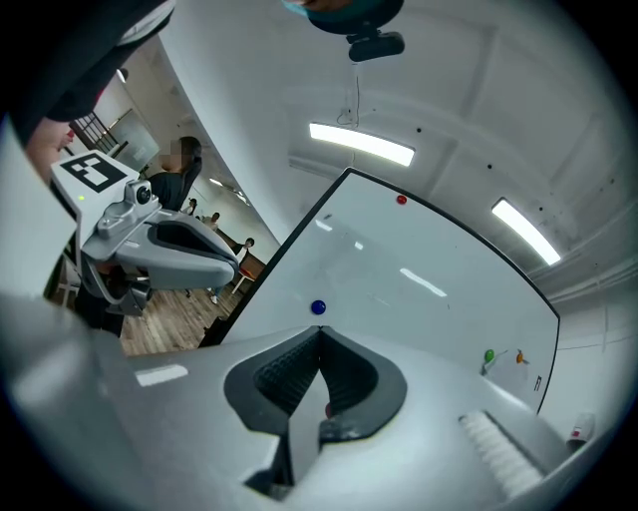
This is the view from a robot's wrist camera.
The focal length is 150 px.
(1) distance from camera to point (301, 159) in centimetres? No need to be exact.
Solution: 302
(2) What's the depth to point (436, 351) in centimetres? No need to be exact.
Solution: 25
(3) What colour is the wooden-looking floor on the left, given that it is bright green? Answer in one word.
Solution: Brown
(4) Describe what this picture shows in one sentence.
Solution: A fisheye view past a black-fingered gripper shows a whiteboard with a few coloured magnets, ceiling lights, and people in a room on the left.
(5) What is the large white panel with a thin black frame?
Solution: It is a whiteboard.
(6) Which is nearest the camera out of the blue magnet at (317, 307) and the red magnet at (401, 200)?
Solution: blue magnet
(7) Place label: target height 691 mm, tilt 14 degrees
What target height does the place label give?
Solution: 691 mm
